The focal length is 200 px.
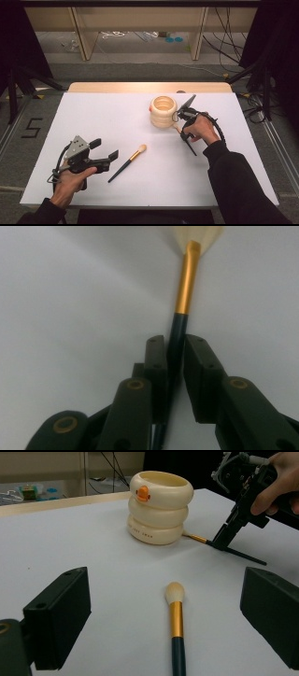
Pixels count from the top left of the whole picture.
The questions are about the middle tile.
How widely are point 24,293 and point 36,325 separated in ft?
0.066

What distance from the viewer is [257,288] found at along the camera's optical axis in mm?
103

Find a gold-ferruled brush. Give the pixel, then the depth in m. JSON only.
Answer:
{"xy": [183, 291], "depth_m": 0.107}

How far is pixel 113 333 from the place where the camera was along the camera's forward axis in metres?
0.119

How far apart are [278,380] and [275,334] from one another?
0.98 inches

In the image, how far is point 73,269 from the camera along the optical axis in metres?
0.118

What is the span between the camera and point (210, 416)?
0.235ft

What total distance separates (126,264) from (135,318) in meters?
0.030

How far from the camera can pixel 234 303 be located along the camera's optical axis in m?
0.106

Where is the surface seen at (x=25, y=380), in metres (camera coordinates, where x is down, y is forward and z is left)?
(0.027, 0.131, 0.079)

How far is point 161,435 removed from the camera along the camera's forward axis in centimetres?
11.6

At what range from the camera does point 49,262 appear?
120mm

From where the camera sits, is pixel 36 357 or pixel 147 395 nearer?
pixel 147 395

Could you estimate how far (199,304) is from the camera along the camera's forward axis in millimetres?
109

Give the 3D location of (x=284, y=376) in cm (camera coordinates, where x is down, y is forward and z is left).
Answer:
(2.0, 10.5, -7.2)

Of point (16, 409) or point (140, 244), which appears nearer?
point (140, 244)

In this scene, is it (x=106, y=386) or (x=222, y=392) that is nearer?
(x=222, y=392)

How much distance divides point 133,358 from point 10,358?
81 mm
